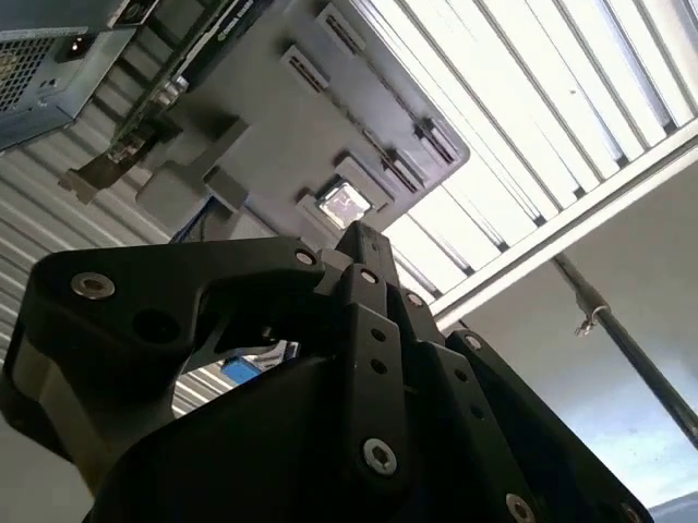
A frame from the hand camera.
which nearer the small square chip at pixel x=344, y=203 vs point x=56, y=361: point x=56, y=361
point x=326, y=213 depth (from camera) (inches): 14.5
depth reading for point x=629, y=138 (inches): 13.7
distant one of point x=266, y=81, point x=233, y=265: point x=266, y=81
